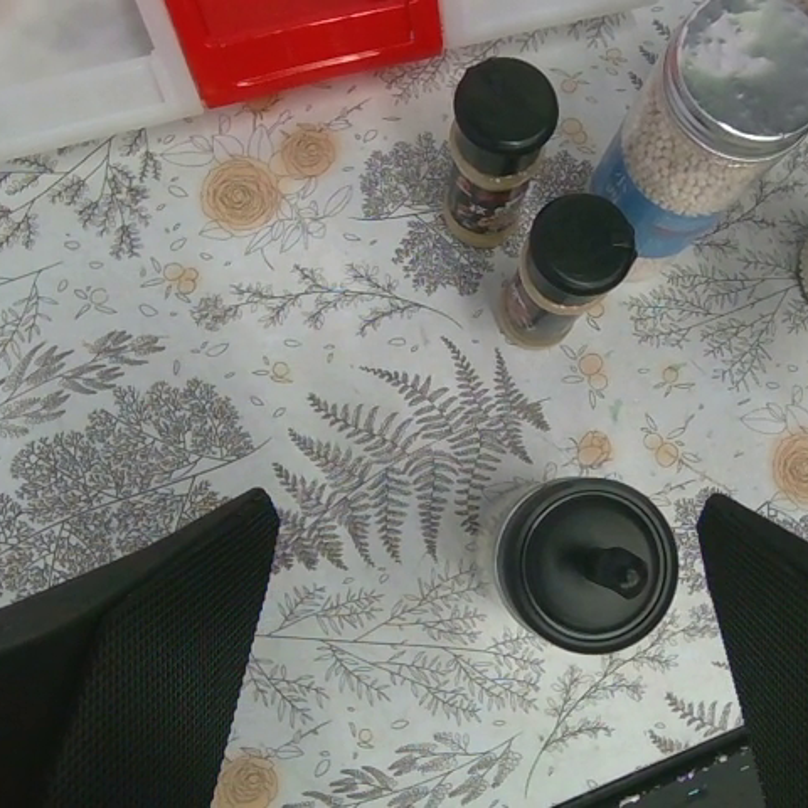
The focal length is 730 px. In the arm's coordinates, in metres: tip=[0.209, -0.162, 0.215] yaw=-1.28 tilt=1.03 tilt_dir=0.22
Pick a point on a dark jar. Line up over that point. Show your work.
Dark jar: at (578, 256)
Where the gripper would land: (443, 516)
Offset right in the image ≈ 0.044 m
Offset up in the image ≈ 0.095 m
Image right, in the arm's axes = (cos(yaw), sin(yaw)) = (cos(-1.28), sin(-1.28)) = (0.287, -0.958)
Image up, in the arm's axes = (-sin(yaw), cos(yaw)) = (0.958, 0.287)
Move = offset right × image right + offset up × image up = 0.044 × (0.287, -0.958) + 0.095 × (0.958, 0.287) = (0.104, -0.015) m
Target = tip + move = (0.209, -0.162) + (0.104, -0.015) = (0.313, -0.177) m
Length of the move = √(0.104² + (-0.015)²) = 0.105 m
Already lined up (within 0.02 m)? 0.105 ≥ 0.02, so no
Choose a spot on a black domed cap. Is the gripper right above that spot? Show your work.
Black domed cap: at (504, 101)
Where the gripper would land: (443, 516)
Offset right in the image ≈ 0.015 m
Offset up in the image ≈ 0.156 m
Image right, in the arm's axes = (cos(yaw), sin(yaw)) = (cos(-1.28), sin(-1.28)) = (0.287, -0.958)
Image up, in the arm's axes = (-sin(yaw), cos(yaw)) = (0.958, 0.287)
Move = offset right × image right + offset up × image up = 0.015 × (0.287, -0.958) + 0.156 × (0.958, 0.287) = (0.154, 0.030) m
Target = tip + move = (0.209, -0.162) + (0.154, 0.030) = (0.363, -0.132) m
Length of the move = √(0.154² + 0.030²) = 0.157 m
Lined up (within 0.02 m)? 0.157 ≥ 0.02, so no
